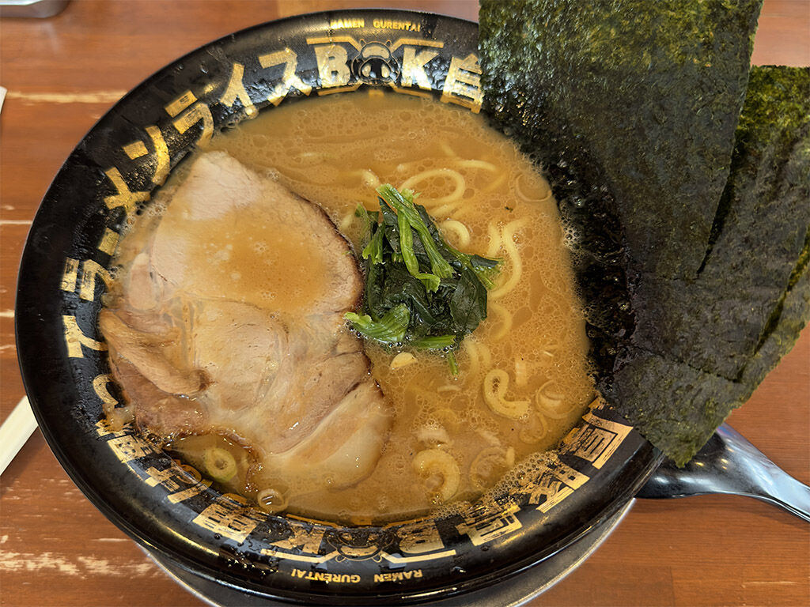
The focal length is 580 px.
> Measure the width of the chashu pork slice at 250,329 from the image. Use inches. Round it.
about 3 inches
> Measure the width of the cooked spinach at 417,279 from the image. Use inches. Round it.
about 2 inches
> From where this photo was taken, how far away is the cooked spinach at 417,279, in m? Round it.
about 0.20 meters
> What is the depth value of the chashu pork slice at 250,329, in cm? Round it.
about 20 centimeters
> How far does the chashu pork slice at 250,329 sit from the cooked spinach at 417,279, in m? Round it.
about 0.06 meters
